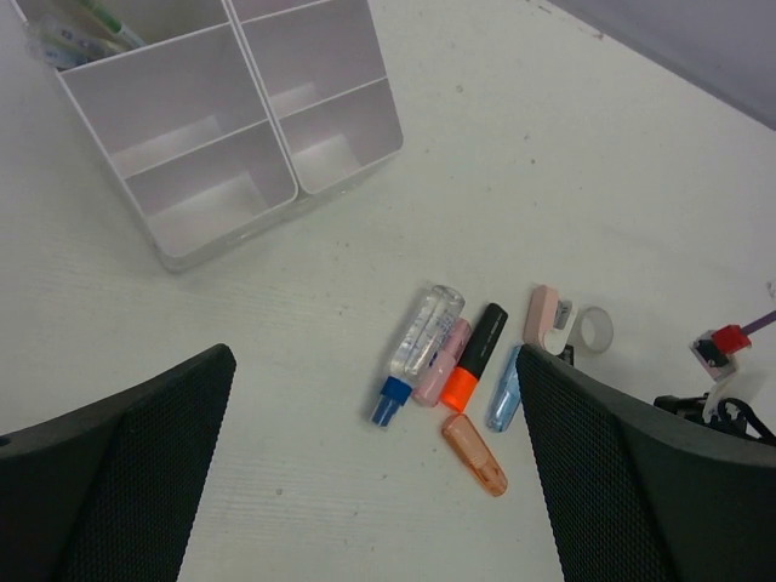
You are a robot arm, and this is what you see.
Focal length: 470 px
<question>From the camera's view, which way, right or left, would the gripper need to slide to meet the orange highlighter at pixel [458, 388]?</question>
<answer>Right</answer>
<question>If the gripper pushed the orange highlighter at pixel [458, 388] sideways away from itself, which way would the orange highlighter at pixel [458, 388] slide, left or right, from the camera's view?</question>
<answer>Right</answer>
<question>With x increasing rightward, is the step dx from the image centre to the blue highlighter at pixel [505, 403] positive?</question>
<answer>Yes</answer>
